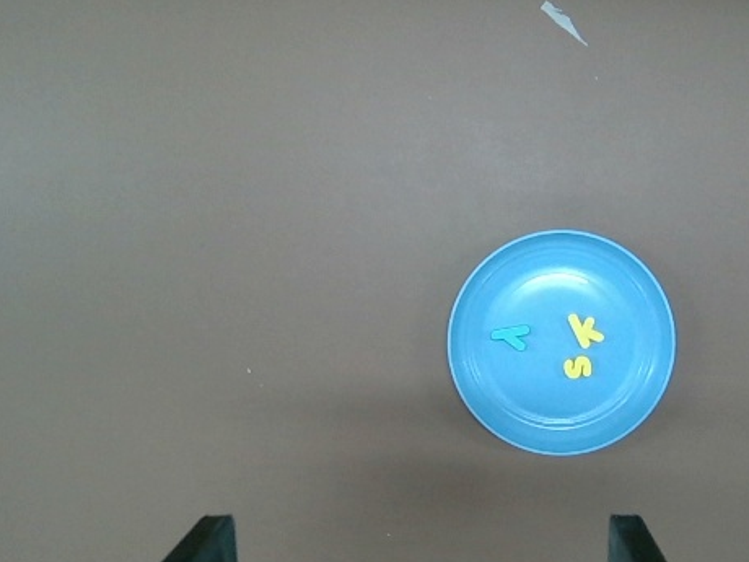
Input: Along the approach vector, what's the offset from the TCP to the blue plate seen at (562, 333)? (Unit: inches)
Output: 15.9
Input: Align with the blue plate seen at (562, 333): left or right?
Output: right
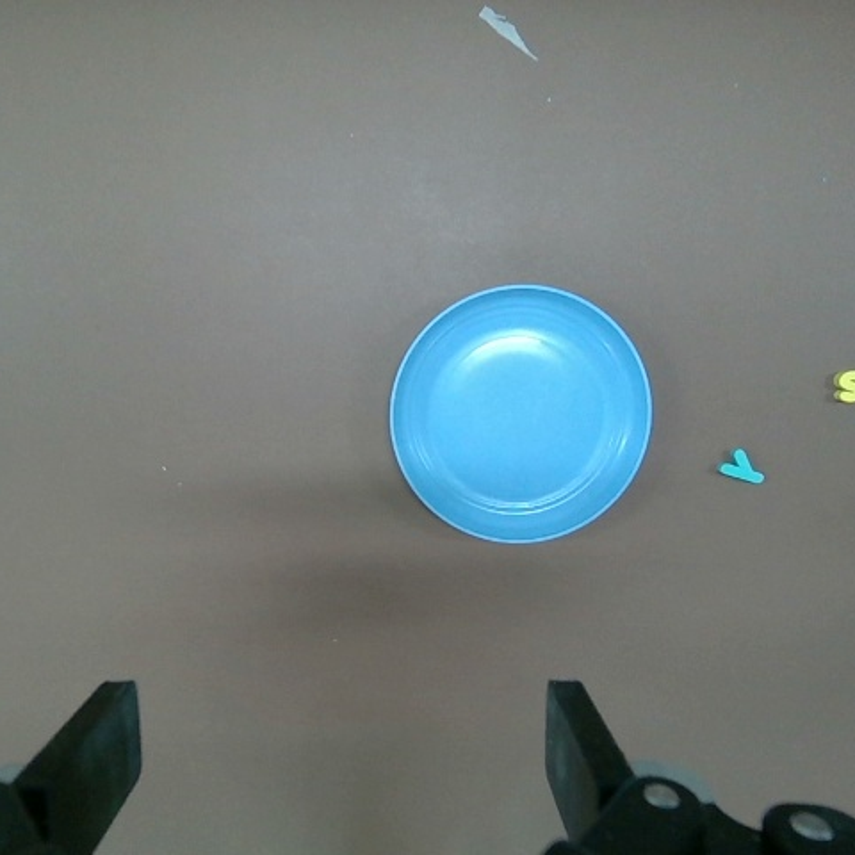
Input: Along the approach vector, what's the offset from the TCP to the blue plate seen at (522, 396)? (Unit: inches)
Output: 15.0
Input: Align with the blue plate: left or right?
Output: right
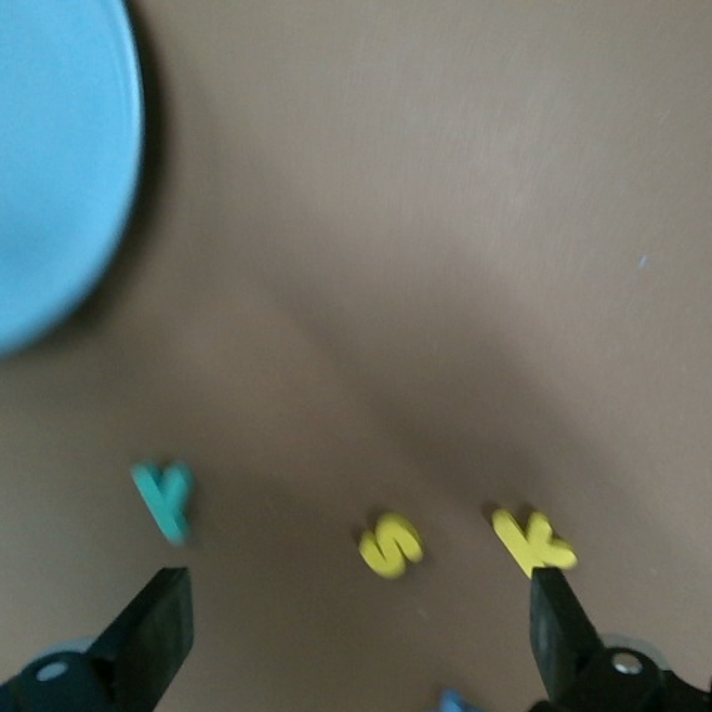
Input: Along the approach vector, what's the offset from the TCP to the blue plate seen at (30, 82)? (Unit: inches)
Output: 2.9
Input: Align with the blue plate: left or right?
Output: left
